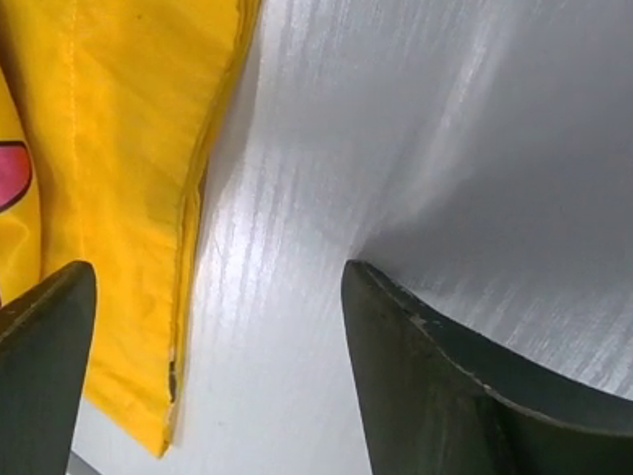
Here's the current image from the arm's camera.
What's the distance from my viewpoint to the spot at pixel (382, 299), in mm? It's 122 mm away.
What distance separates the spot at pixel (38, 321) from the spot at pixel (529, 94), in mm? Estimated: 87 mm.
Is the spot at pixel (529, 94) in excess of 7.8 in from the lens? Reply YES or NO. NO
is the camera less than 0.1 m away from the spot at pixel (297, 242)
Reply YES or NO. NO
